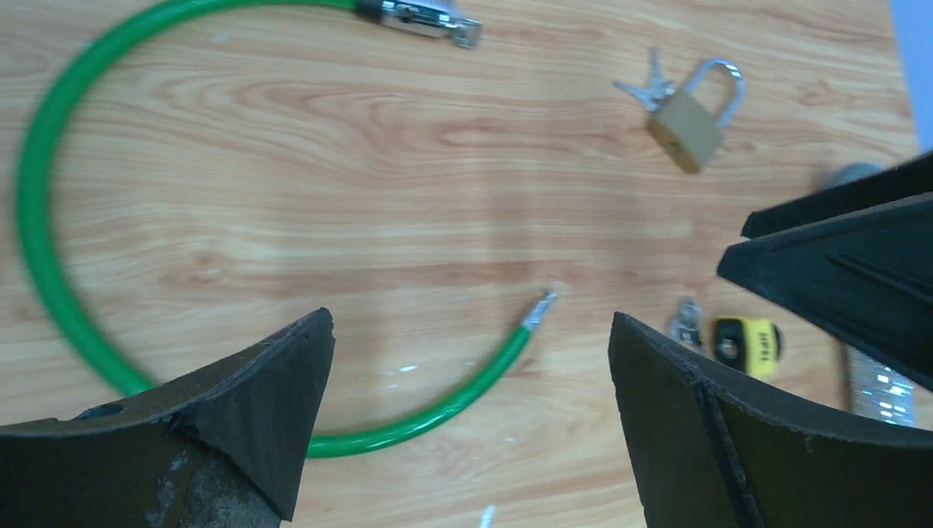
The gap from the gripper tips to the padlock at pixel (684, 127) is around 30 cm.
